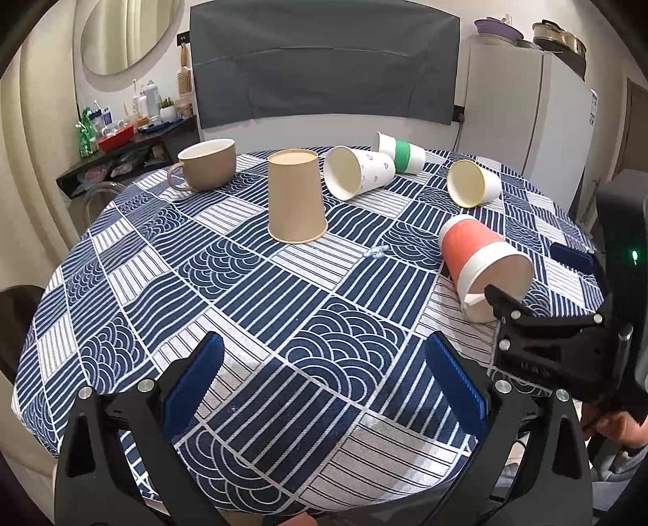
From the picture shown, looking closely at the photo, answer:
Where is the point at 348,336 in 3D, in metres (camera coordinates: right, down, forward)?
(0.020, 0.055, 0.185)

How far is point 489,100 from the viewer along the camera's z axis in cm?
73.4

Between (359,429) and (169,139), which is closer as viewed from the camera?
(359,429)

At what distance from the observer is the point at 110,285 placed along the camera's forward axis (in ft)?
0.70

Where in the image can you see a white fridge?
(527, 121)

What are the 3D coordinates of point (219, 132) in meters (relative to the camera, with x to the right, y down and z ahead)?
(-0.451, -0.570, 0.913)

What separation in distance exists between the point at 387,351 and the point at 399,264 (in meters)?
0.10

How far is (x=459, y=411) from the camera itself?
71 millimetres

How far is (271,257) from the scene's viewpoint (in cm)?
25.1

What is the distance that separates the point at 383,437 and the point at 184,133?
1064 mm

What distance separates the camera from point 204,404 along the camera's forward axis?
138 mm

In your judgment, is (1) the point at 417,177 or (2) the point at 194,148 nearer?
(2) the point at 194,148

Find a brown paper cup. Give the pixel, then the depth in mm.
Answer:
(296,198), 240 mm

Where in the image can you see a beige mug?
[207,166]

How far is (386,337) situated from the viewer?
183 millimetres

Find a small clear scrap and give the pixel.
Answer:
(377, 252)

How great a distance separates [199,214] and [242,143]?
2.656 feet

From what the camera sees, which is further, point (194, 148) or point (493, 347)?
point (194, 148)

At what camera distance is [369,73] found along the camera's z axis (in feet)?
2.63

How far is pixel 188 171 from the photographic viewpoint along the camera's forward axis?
1.092 ft

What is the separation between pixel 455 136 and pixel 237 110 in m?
1.04
